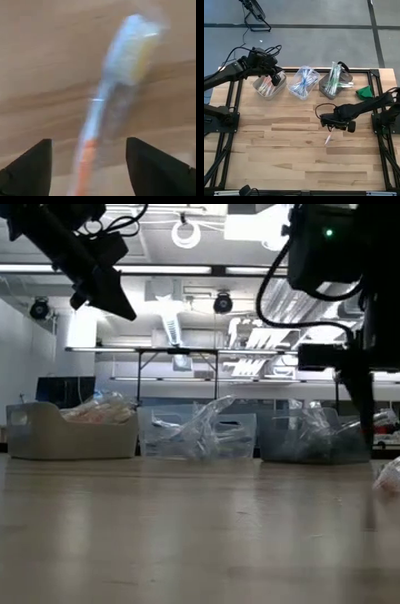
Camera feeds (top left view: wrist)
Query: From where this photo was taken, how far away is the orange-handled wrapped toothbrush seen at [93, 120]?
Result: 13.6 centimeters
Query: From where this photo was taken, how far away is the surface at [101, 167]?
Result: 14.3 centimeters
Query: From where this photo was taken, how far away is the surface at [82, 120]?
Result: 13.5 centimeters
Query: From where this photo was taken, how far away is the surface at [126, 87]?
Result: 13.2 centimeters
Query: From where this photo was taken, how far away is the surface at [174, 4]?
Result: 12.3 centimeters
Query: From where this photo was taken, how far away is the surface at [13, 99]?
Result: 13.1 centimeters
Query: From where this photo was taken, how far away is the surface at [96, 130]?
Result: 13.7 centimeters
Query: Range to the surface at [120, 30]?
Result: 12.4 centimeters
